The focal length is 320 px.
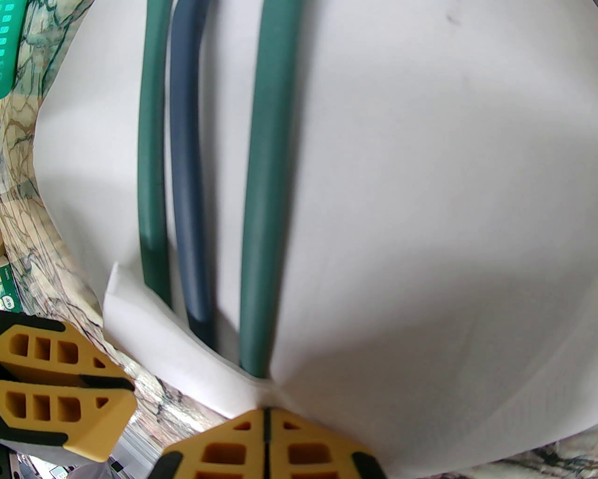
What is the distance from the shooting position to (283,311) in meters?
0.070

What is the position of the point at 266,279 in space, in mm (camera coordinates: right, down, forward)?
(-1, 8, 66)

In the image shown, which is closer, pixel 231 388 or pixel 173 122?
pixel 173 122

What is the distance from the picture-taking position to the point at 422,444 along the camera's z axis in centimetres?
6.1

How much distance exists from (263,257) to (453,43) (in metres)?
0.054

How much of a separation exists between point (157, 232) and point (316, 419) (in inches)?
2.77

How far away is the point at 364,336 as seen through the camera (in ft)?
0.201

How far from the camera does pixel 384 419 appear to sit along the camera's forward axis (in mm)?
65

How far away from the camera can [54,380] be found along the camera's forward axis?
9.3 cm

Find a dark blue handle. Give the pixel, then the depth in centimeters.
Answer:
[186, 187], 6.9 centimeters

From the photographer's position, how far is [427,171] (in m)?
0.045

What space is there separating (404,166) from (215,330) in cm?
6.5

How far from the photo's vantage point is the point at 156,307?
8.5cm

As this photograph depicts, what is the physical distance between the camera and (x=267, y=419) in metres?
0.078

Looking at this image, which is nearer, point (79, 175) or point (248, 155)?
point (248, 155)

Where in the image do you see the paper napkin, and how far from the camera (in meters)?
(419, 211), 0.047 meters

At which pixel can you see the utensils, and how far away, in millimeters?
(266, 187), 59 millimeters

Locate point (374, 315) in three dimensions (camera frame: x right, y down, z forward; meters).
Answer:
(0.021, 0.014, 0.058)

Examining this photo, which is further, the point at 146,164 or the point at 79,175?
the point at 79,175
